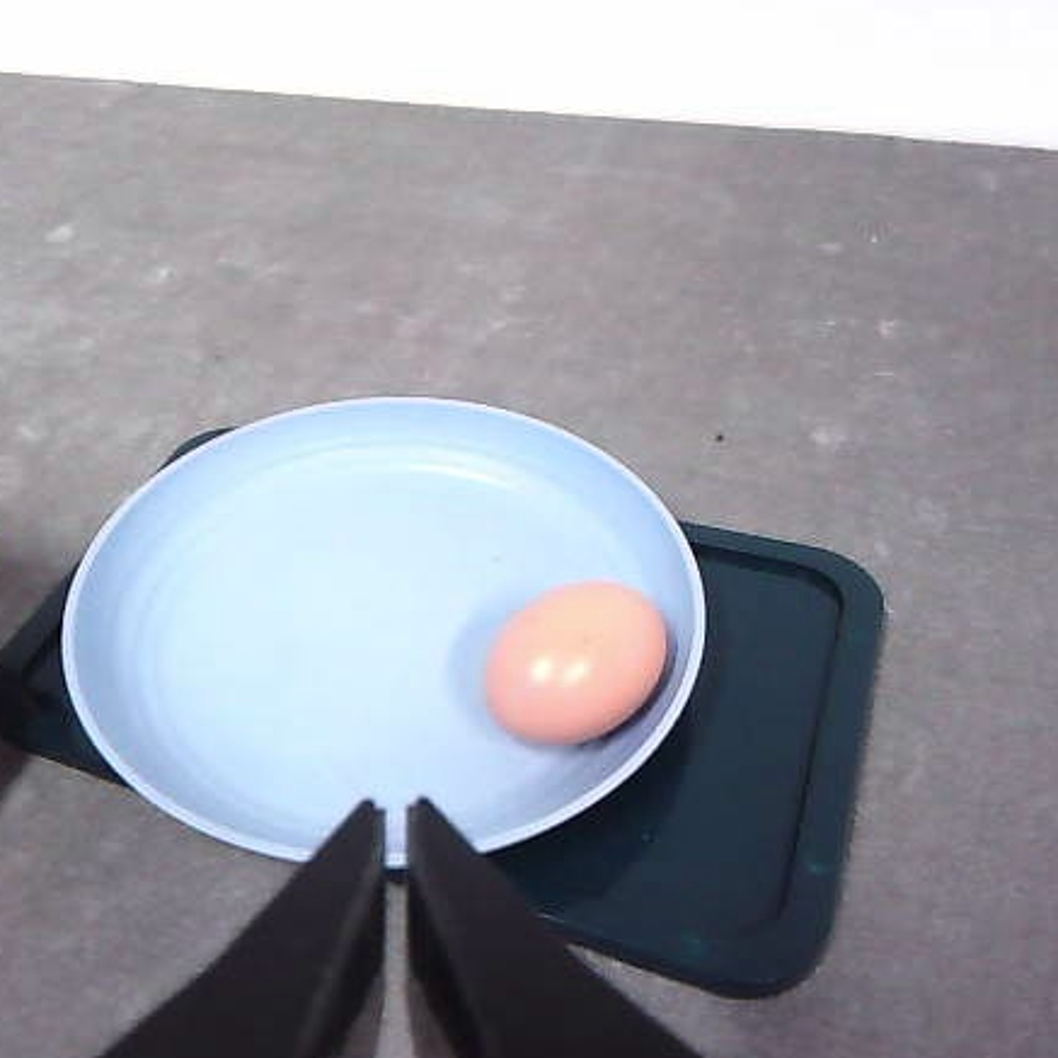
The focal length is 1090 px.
Query: Ignore everything else; how wide is the pinkish-brown egg at column 577, row 659?
Result: About 50 mm.
Query: Quick one: depth of the pinkish-brown egg at column 577, row 659?
Result: About 301 mm.
Query: Tell me the distance between the blue plate at column 296, row 621 and the flat black tray at column 780, row 742.
Result: About 156 mm.
